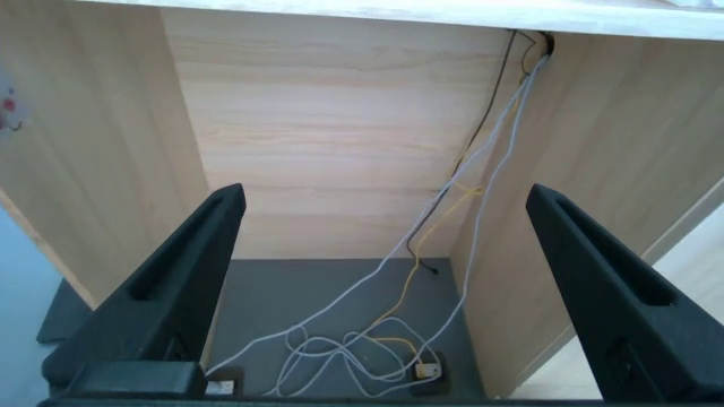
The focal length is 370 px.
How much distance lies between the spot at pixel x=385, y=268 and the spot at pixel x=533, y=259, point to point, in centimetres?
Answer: Approx. 49.2 centimetres
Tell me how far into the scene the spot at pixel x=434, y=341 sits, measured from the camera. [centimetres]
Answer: Approx. 105.8 centimetres
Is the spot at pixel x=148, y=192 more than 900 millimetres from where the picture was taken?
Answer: No
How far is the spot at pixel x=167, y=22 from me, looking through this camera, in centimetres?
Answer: Approx. 68.9 centimetres
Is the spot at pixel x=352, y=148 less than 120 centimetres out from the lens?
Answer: Yes
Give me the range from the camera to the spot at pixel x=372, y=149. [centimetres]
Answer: Approx. 91.8 centimetres
